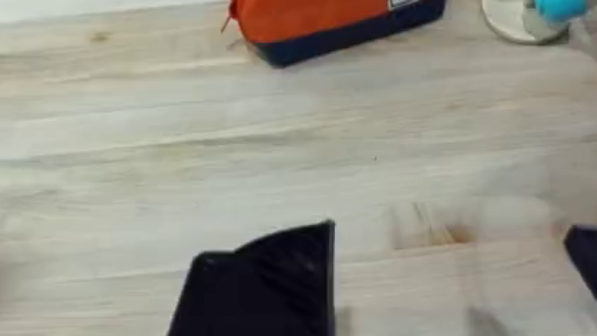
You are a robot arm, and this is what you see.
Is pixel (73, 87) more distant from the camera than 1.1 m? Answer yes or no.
no
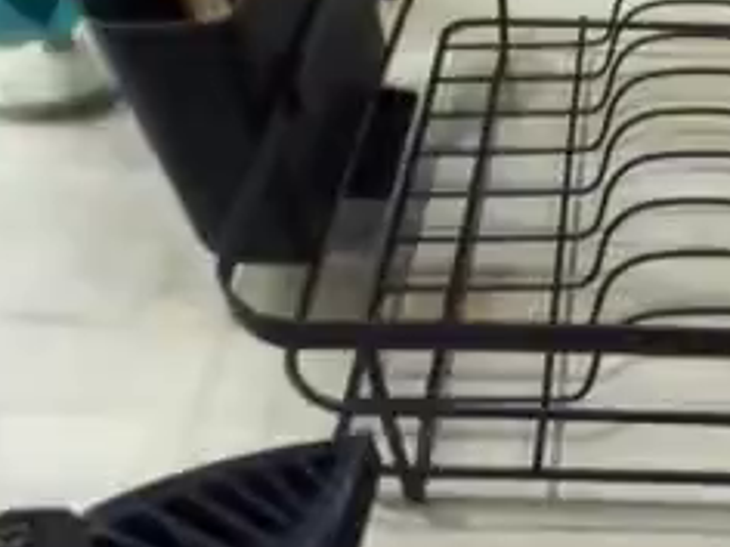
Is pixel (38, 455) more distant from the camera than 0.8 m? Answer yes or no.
no
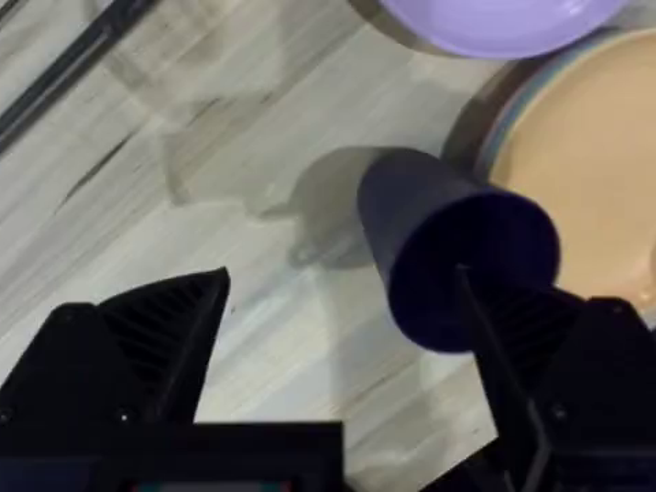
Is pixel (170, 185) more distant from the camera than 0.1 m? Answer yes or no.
yes
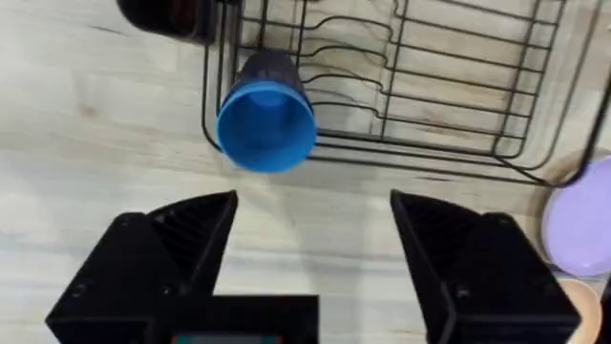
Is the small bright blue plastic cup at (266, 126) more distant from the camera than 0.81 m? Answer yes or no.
no
